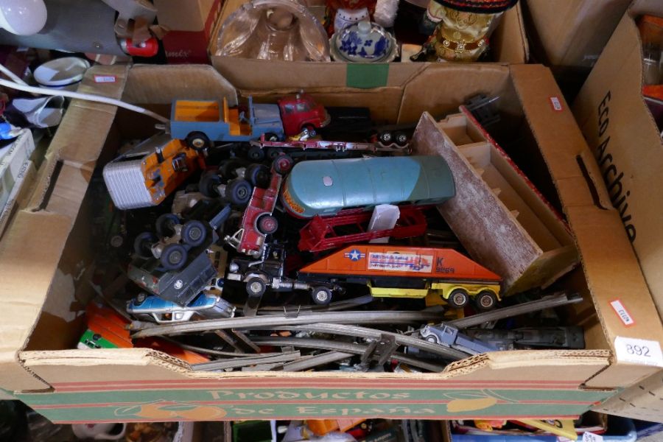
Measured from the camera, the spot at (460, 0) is 65 centimetres away.
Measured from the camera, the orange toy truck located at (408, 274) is 67 centimetres away.
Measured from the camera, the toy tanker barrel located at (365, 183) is 67 centimetres away.
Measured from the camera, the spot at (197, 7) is 71 centimetres away.
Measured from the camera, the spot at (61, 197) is 62 centimetres away.
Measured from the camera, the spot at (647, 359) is 56 centimetres away.
